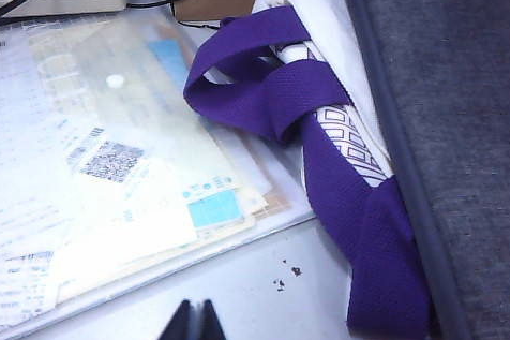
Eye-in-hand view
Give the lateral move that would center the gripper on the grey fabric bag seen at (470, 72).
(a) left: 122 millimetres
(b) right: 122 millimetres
b
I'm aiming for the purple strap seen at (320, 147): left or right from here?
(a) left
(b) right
b
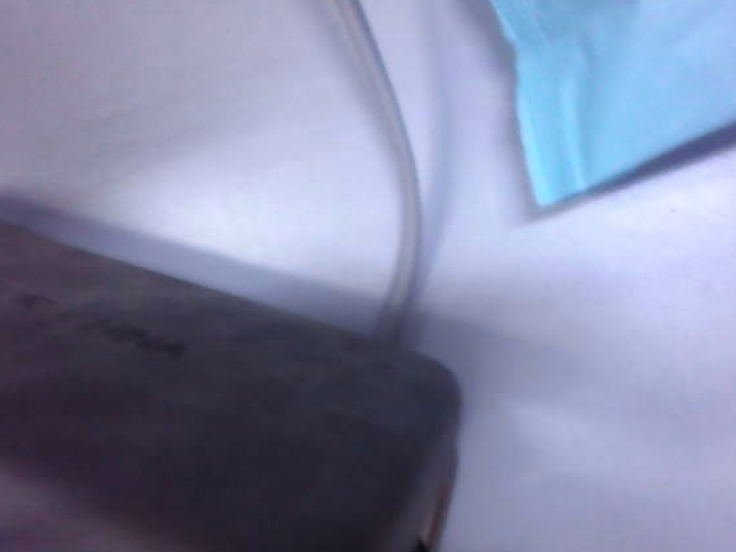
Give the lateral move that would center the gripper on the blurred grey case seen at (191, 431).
left: 13 millimetres
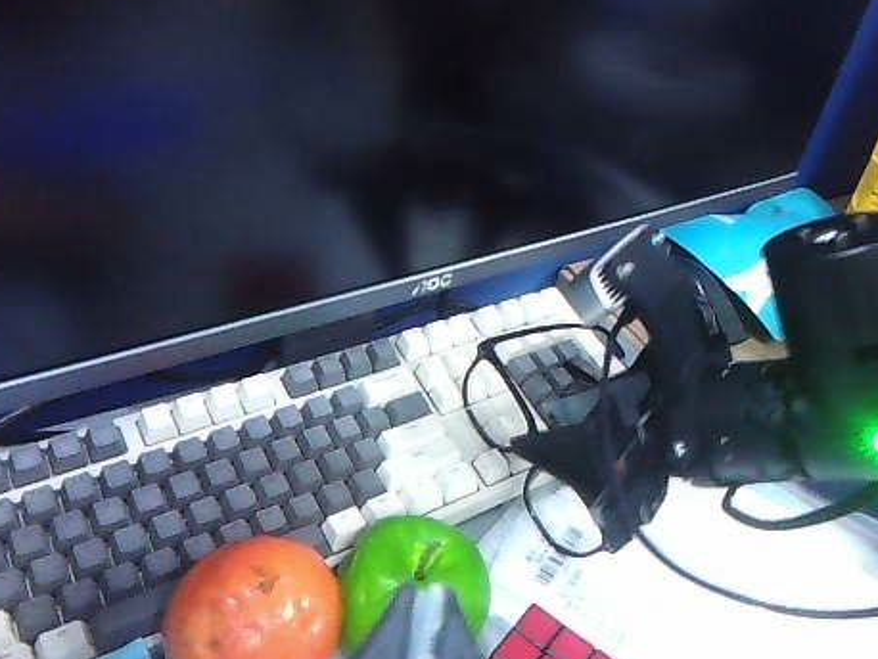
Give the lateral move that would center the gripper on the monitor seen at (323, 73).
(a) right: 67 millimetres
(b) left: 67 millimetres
b
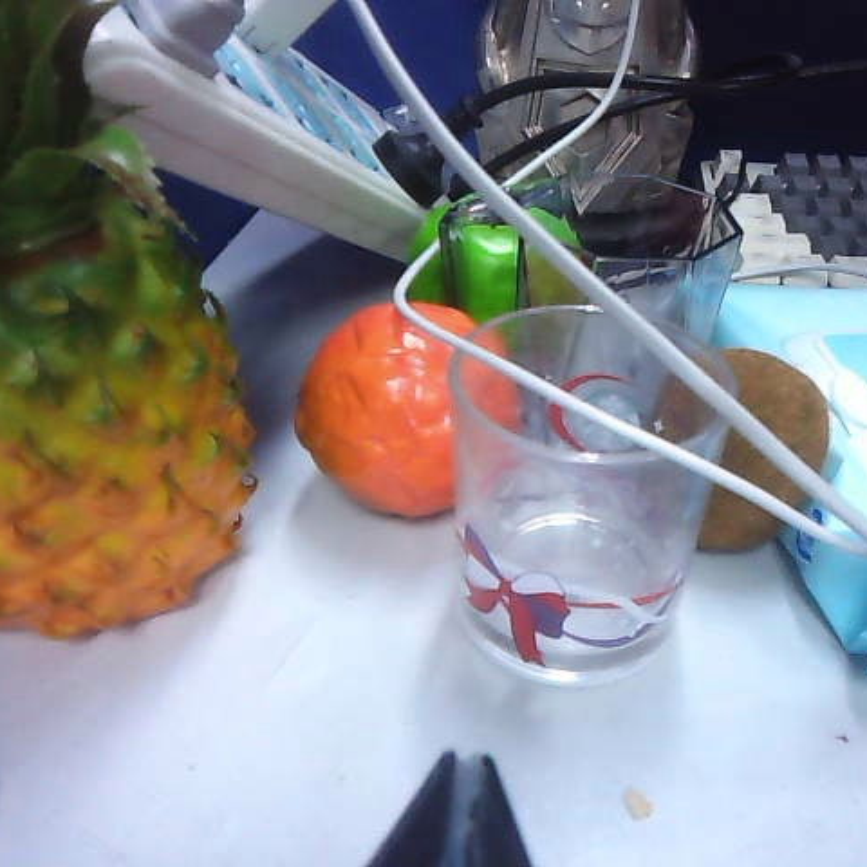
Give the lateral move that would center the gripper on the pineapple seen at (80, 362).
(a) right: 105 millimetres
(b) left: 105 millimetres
b
